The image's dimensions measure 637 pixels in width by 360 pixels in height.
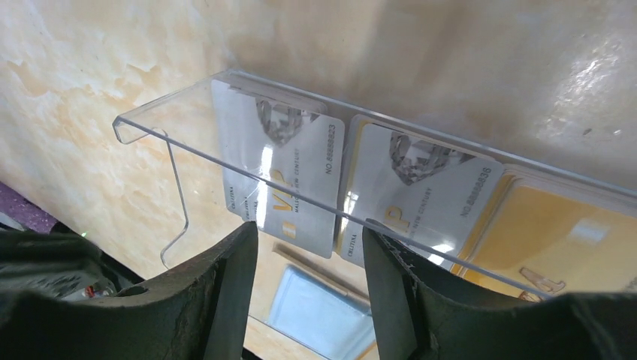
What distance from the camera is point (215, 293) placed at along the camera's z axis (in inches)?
3.32

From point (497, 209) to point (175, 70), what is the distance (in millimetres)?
170

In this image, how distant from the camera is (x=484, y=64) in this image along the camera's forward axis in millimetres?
107

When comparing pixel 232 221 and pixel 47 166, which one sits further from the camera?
pixel 47 166

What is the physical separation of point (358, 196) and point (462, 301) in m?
0.085

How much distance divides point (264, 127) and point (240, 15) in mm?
48

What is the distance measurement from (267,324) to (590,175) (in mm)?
283

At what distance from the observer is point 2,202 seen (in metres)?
0.451

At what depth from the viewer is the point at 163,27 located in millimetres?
162

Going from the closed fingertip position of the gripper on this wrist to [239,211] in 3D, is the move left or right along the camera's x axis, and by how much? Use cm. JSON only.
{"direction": "left", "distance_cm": 4.4}

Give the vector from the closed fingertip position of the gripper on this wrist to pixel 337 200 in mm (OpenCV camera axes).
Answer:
(13, -12, 4)

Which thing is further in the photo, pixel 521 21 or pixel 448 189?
pixel 448 189

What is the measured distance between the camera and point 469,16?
0.102m

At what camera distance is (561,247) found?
0.110 metres

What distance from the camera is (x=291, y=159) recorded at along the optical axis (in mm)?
150

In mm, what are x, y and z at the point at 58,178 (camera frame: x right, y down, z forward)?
(-286, -4, 353)

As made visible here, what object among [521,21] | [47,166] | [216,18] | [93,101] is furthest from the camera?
[47,166]

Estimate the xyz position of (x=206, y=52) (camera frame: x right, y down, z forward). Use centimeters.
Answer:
(-5.5, -6.4, 15.8)

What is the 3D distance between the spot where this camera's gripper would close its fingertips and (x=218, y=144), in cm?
6.7

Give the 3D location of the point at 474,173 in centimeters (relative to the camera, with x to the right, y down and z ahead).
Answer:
(5.7, -0.3, 11.8)

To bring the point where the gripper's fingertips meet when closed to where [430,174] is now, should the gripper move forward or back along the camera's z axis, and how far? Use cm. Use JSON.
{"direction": "back", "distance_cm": 2.2}

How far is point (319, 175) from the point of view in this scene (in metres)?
0.149

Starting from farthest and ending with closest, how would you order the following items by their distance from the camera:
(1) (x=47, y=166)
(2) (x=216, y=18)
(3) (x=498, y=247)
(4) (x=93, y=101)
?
(1) (x=47, y=166), (4) (x=93, y=101), (2) (x=216, y=18), (3) (x=498, y=247)

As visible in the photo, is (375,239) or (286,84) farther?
(286,84)

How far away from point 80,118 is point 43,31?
6.6 cm

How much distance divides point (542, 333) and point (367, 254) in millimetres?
99

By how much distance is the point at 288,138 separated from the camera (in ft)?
0.474
